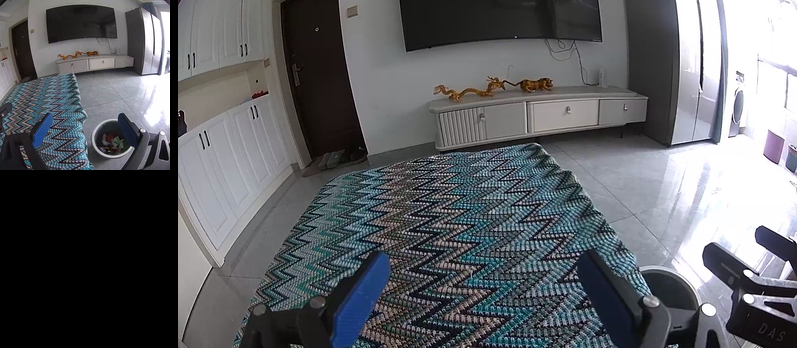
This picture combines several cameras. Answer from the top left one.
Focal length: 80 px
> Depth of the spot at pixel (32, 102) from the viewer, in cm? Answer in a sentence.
From where the picture was taken, the spot at pixel (32, 102) is about 33.9 cm away.
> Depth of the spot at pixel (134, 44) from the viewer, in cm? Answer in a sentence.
The camera sees the spot at pixel (134, 44) at a depth of 154.9 cm.
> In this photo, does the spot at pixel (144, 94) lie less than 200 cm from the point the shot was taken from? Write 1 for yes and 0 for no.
1
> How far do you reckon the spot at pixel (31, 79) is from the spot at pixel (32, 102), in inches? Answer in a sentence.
The estimated distance from the spot at pixel (32, 102) to the spot at pixel (31, 79) is 78.4 in.
